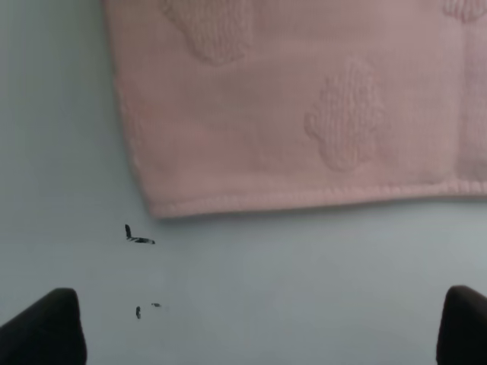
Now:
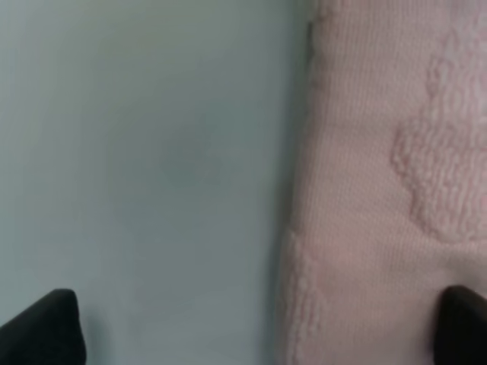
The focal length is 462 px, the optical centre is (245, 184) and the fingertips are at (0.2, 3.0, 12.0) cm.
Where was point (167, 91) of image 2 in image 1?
out of view
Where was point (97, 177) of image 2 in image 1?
out of view
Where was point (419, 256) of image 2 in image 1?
[202, 79]
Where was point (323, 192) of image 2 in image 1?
[122, 40]
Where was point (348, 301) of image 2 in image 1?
[158, 118]
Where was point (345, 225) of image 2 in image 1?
[144, 62]
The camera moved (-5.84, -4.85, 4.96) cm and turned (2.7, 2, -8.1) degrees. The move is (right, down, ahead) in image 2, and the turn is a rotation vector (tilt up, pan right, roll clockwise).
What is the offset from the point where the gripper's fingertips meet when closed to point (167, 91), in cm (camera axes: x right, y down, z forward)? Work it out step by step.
In image 1: out of view, so can't triangulate
Depth ≈ 11.6 cm
Right of the camera = (x - centre x) * depth / focal length = (167 - 245) * 11.6 / 462 = -2.0 cm
Down from the camera = (y - centre y) * depth / focal length = (91 - 184) * 11.6 / 462 = -2.3 cm
Offset = (right, down, depth) - fingertips = (-2.0, -2.3, 11.6) - (0.2, 3.0, 12.0) = (-2.2, -5.3, -0.4) cm
Is that point where the fingertips would close? no
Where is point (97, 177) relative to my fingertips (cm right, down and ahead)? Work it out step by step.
In image 1: out of view, so can't triangulate
Depth ≈ 12.5 cm
Right of the camera = (x - centre x) * depth / focal length = (97 - 245) * 12.5 / 462 = -4.0 cm
Down from the camera = (y - centre y) * depth / focal length = (177 - 184) * 12.5 / 462 = -0.2 cm
Offset = (right, down, depth) - fingertips = (-4.0, -0.2, 12.5) - (0.2, 3.0, 12.0) = (-4.2, -3.2, 0.5) cm
Is that point where the fingertips would close? no
